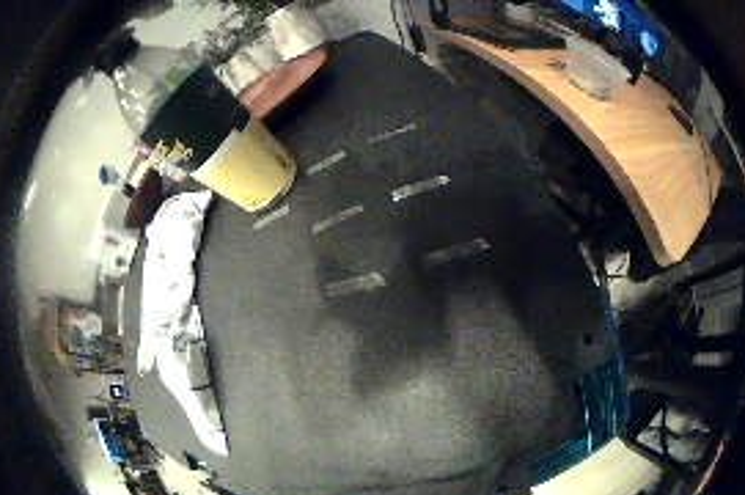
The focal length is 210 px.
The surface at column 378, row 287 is zero centimetres above the floor.
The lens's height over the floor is fourteen centimetres.
